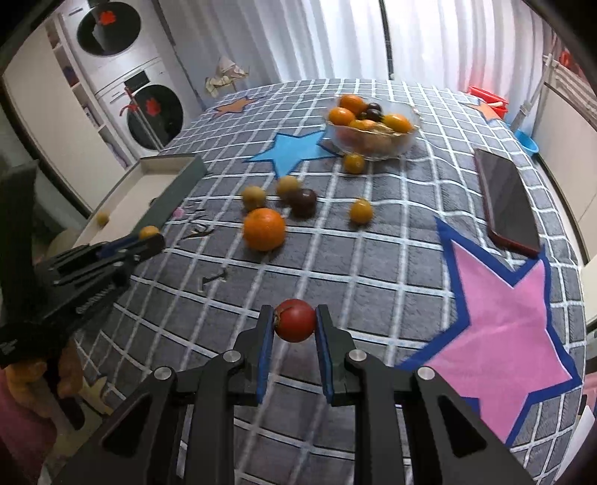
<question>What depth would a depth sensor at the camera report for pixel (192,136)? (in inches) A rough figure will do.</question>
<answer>17 in</answer>
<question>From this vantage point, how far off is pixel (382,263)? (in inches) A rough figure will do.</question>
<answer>7 in</answer>
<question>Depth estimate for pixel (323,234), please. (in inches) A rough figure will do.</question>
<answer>8 in</answer>
